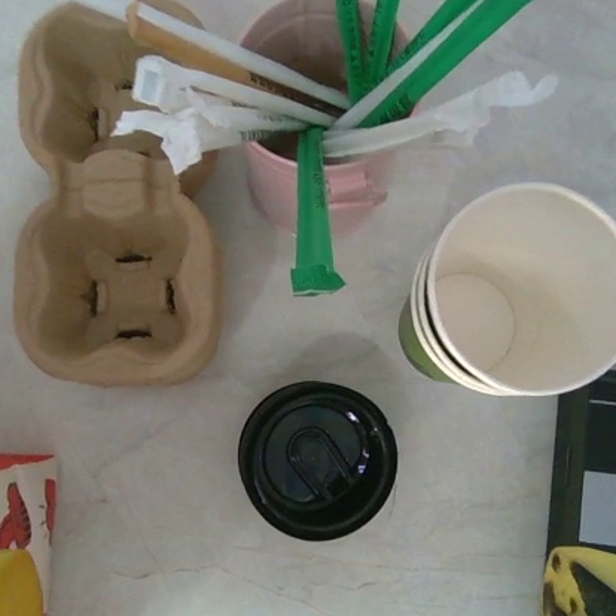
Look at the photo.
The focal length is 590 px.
Because of the brown cardboard carrier at pixel (118, 267), which side of the frame is the risky lane, left or right?
left
In the camera's view, should the gripper head left or right to get from the brown cardboard carrier at pixel (118, 267) to the straw at pixel (313, 274)?
right
Would the straw at pixel (313, 274) need a longer hook than the brown cardboard carrier at pixel (118, 267) to pull it in to the camera?
no
